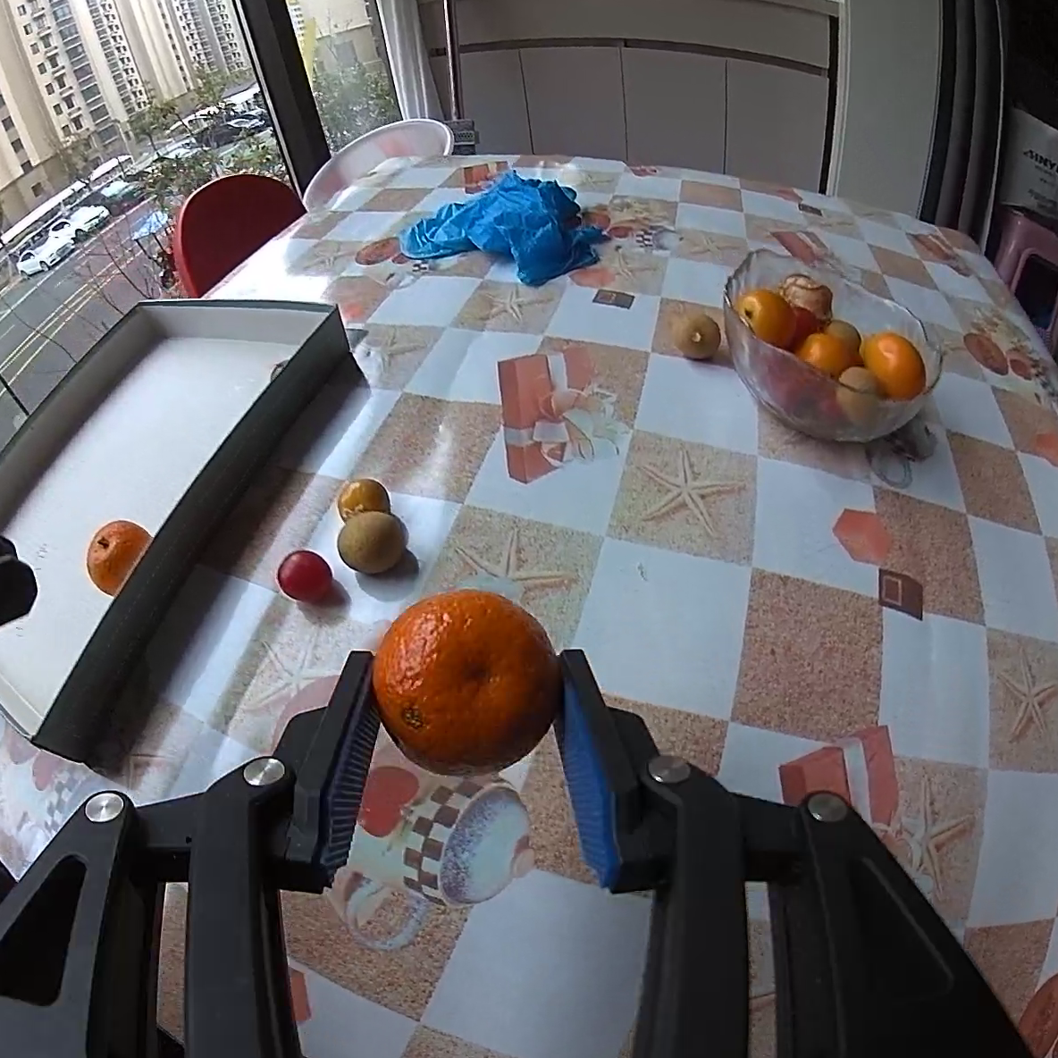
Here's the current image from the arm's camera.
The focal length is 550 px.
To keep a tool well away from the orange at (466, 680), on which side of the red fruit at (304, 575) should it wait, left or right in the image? left
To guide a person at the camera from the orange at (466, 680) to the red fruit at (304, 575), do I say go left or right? left
